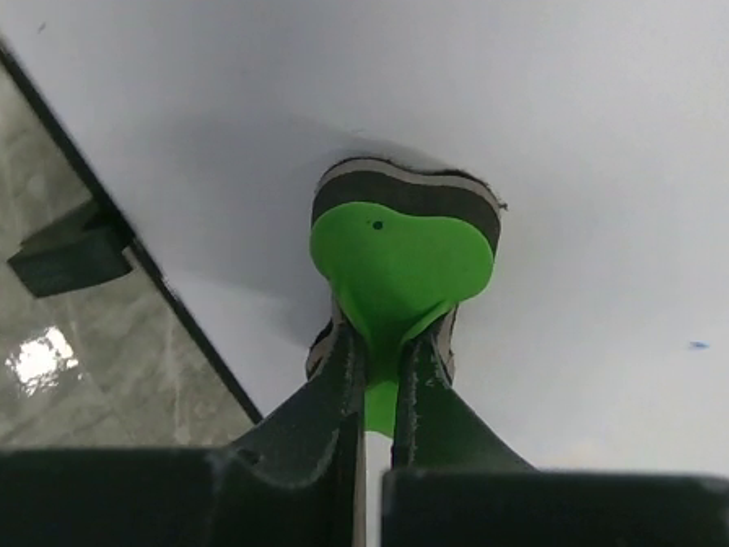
How much farther off is the spot at pixel column 218, row 207 than the spot at pixel column 550, row 266? Reply in plain English.
Estimated 26 millimeters.
From the camera's point of view, which is nearer: the spot at pixel column 316, row 39 or the spot at pixel column 168, row 218? Reply in plain English.
The spot at pixel column 316, row 39 is closer.
Estimate the distance from the camera to the spot at pixel column 604, row 311. Reply in plain English.
Roughly 142 millimeters.
